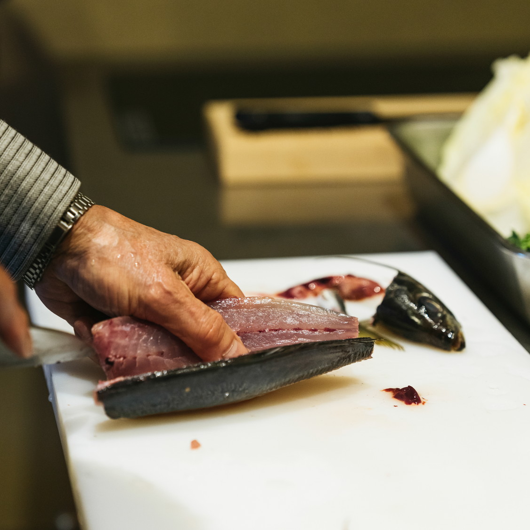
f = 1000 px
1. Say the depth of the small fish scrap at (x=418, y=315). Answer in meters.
approximately 0.700 meters
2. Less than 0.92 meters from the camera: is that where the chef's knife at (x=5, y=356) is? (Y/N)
Y
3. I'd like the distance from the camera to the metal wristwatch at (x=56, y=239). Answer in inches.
approximately 26.0 inches
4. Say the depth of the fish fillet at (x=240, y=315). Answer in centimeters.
approximately 68.0 centimeters
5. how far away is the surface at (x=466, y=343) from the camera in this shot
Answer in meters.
approximately 0.709 meters
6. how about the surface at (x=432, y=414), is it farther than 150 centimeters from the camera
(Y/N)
N
